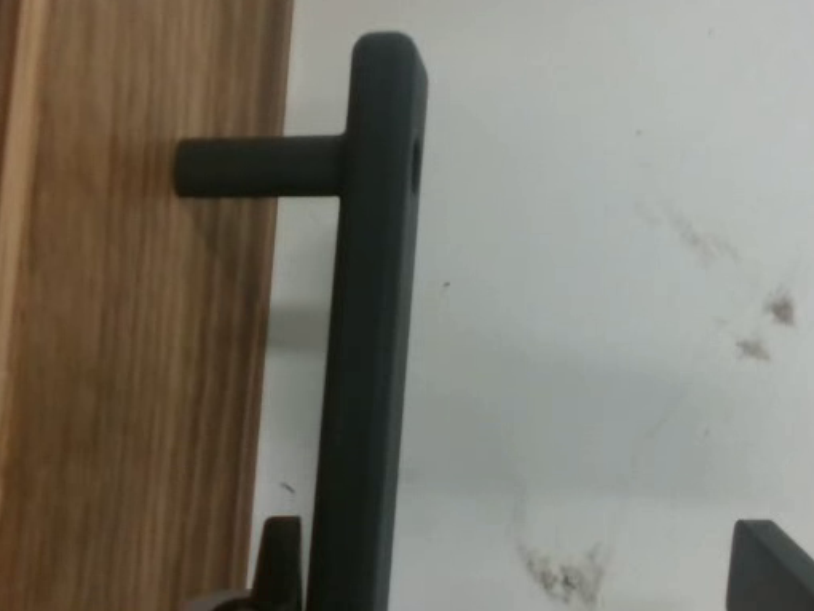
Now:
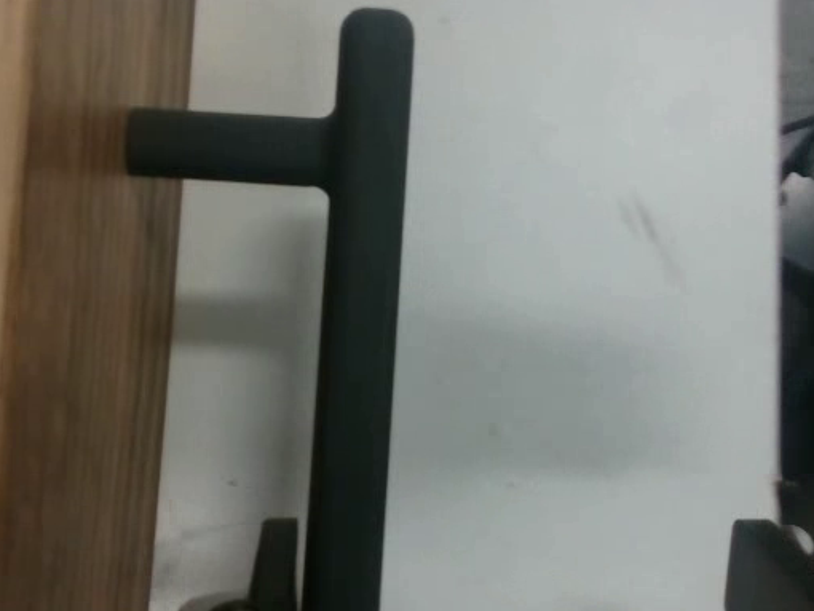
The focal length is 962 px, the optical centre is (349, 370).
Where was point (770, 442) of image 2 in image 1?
out of view
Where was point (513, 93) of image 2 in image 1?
out of view
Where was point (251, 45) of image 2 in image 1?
out of view
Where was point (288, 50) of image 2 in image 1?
out of view
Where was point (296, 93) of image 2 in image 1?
out of view
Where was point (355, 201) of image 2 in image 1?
moved
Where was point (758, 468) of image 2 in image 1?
out of view
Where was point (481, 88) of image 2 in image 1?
out of view
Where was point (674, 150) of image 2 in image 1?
out of view
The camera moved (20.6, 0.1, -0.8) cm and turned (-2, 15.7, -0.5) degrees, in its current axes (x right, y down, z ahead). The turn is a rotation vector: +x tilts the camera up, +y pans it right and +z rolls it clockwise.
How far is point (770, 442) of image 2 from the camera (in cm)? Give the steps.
Same point in image 1: out of view, so can't triangulate
Estimated depth ≈ 26.1 cm
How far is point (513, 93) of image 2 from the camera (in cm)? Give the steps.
Same point in image 1: out of view, so can't triangulate
Estimated depth ≈ 27.1 cm
